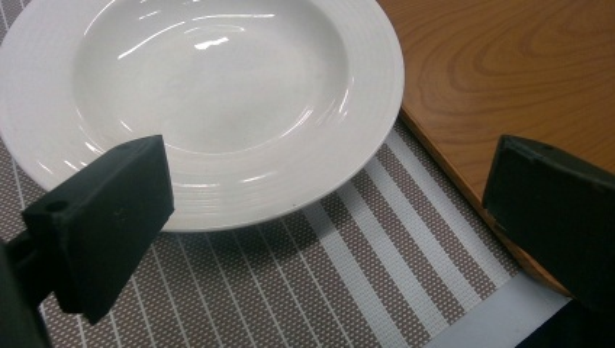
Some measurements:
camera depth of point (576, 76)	9.0 inches.
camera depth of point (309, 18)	8.3 inches.
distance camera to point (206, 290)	5.9 inches.
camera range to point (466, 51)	9.1 inches.
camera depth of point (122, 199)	2.6 inches.
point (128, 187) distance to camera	2.7 inches.
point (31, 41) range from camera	6.8 inches.
